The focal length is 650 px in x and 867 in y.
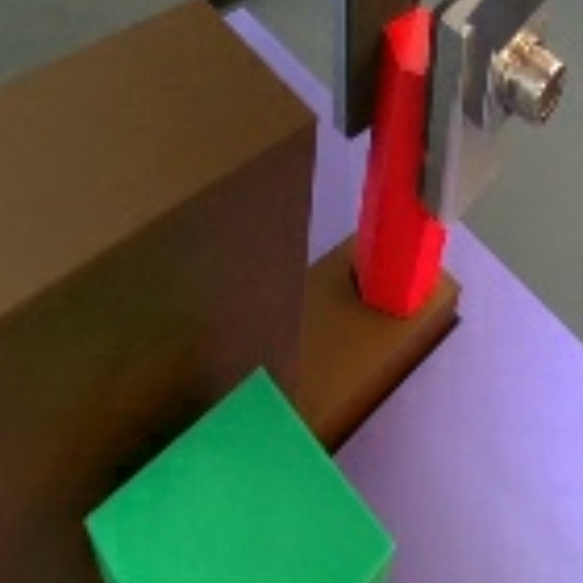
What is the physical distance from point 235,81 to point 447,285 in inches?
3.77

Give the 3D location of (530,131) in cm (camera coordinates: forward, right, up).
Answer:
(31.6, 12.1, 6.1)

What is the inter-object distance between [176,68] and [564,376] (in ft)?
0.415

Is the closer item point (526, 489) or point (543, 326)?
point (526, 489)

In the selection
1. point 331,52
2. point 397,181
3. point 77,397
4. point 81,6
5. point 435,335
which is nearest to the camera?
point 77,397

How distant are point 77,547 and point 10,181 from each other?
4.3 cm

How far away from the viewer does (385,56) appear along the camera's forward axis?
13.9 cm

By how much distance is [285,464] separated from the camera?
95mm

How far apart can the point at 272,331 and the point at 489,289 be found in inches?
3.82

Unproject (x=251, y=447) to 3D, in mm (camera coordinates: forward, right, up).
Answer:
(96, -5, -17)

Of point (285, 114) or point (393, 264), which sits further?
point (393, 264)

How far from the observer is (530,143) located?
311mm

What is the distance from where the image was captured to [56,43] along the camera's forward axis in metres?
0.309

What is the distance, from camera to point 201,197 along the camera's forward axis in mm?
85

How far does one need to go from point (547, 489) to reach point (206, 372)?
9.6 centimetres

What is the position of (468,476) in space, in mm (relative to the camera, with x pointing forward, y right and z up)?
(157, 44, -34)

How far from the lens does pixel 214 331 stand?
0.101m

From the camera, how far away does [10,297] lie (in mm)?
74

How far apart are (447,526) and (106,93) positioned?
105 millimetres

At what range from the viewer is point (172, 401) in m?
0.102

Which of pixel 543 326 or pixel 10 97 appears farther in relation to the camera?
pixel 543 326

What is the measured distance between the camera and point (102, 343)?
0.085 meters

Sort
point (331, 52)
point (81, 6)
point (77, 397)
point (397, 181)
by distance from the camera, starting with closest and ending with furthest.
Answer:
point (77, 397) < point (397, 181) < point (81, 6) < point (331, 52)
